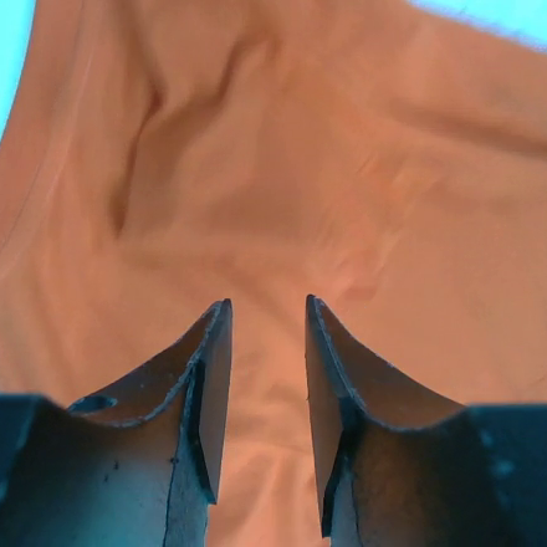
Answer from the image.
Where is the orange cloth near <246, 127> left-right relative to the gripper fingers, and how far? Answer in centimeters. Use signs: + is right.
-1.0
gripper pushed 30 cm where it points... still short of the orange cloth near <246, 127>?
nope
